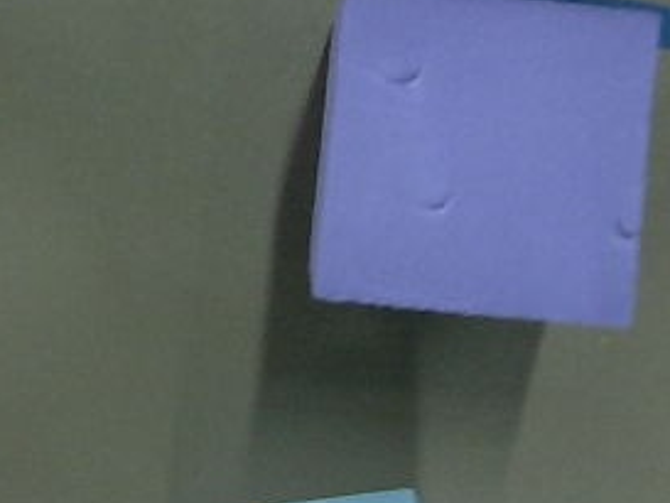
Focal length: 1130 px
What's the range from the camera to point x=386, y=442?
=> 280 millimetres.
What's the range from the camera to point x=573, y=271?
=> 218 millimetres.
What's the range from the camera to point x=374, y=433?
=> 279 millimetres.
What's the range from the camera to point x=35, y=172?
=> 268 millimetres.
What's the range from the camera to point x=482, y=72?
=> 213 millimetres.
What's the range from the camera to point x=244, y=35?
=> 268 millimetres.
